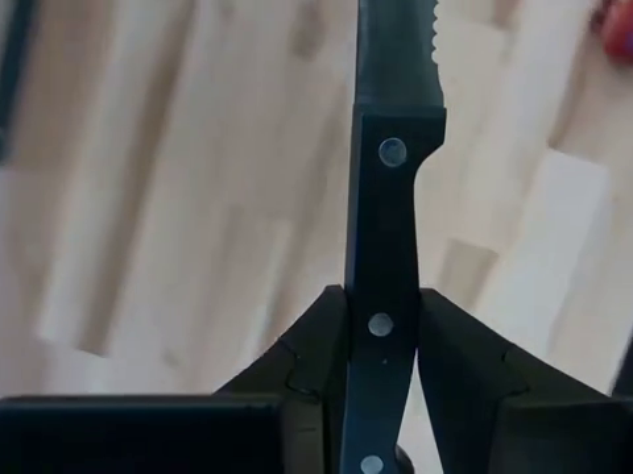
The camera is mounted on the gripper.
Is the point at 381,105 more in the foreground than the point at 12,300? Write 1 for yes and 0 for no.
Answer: 1
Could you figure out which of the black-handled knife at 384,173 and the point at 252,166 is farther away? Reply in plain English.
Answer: That would be the point at 252,166.
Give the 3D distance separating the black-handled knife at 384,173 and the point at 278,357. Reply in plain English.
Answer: roughly 1.7 inches
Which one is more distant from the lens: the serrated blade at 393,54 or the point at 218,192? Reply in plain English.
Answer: Looks like the point at 218,192.
